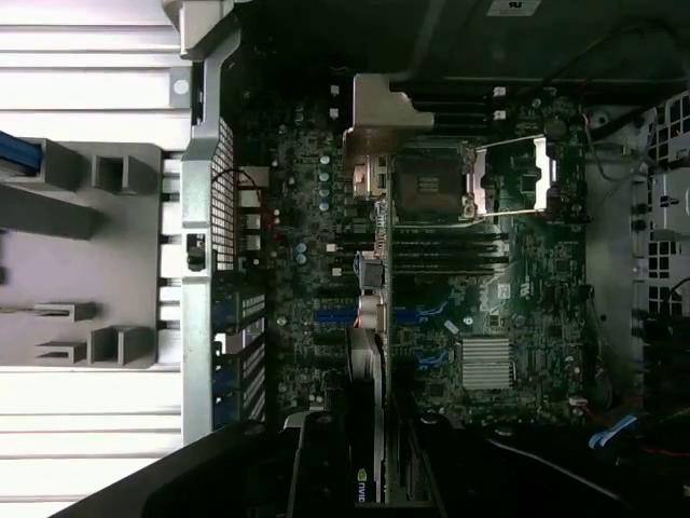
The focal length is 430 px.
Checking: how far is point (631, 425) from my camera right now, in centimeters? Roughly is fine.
About 30 cm
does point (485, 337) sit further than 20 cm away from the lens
Yes
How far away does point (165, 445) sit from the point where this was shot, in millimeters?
About 390 mm
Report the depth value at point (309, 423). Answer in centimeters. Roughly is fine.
About 11 cm
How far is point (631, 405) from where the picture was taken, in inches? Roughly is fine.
About 15 in
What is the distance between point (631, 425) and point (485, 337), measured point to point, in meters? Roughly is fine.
About 0.12 m
